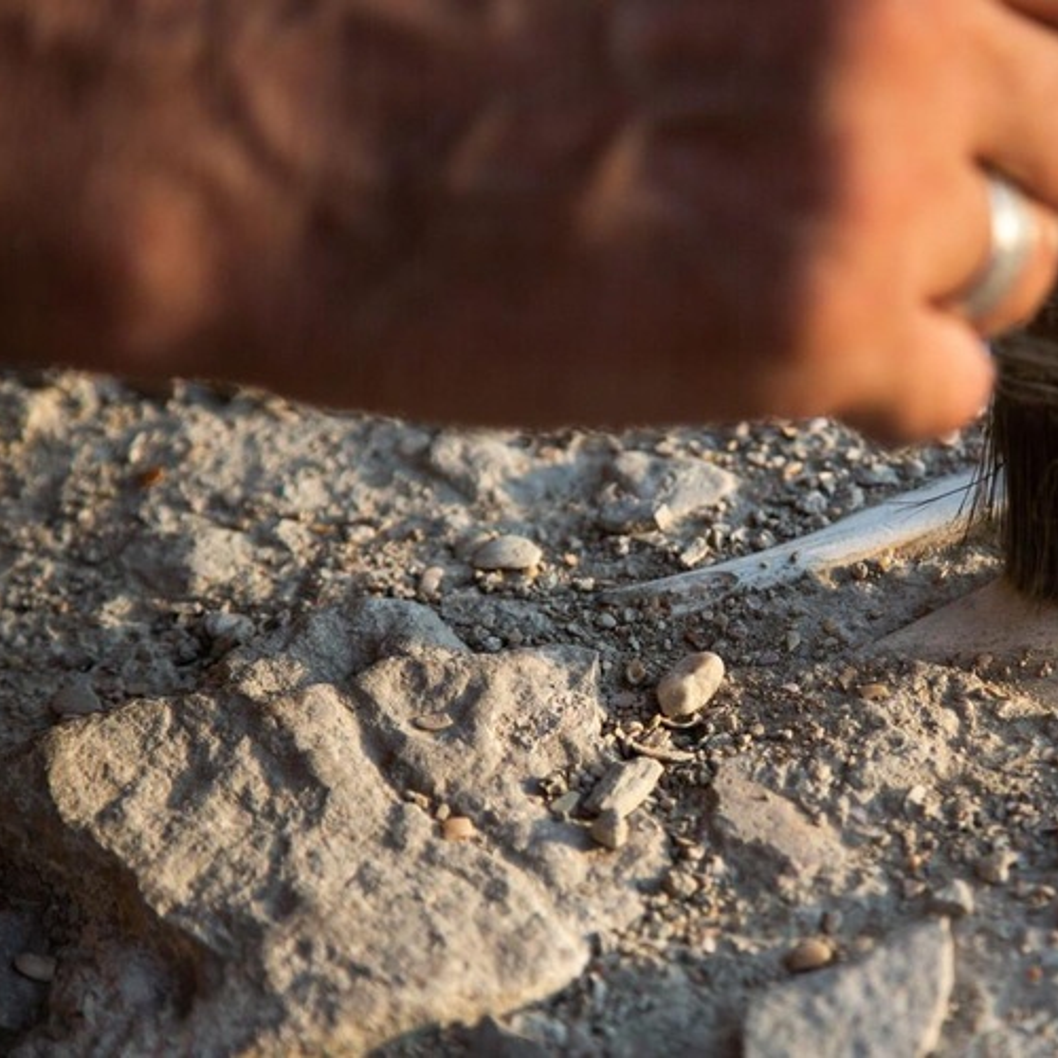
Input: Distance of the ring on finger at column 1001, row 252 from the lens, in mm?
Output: Around 377 millimetres
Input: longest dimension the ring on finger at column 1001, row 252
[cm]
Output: Around 1.9 centimetres
